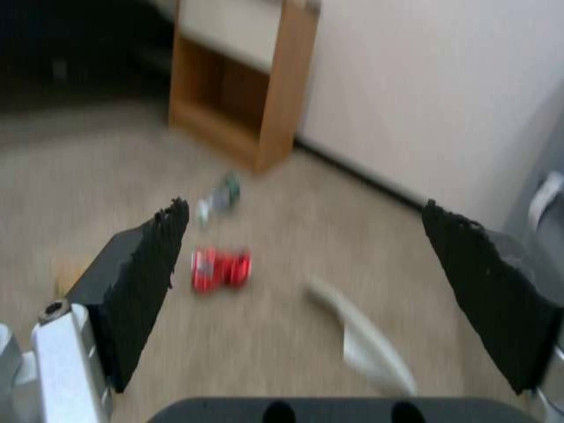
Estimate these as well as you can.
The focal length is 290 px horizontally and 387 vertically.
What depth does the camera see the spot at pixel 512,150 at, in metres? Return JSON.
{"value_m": 0.966}
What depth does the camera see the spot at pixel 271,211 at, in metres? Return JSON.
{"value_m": 0.812}
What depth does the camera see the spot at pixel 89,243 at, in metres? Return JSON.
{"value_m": 0.547}
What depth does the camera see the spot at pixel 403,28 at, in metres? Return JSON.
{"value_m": 1.025}
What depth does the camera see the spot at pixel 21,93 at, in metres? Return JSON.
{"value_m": 0.966}
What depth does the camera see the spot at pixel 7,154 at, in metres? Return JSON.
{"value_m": 0.696}
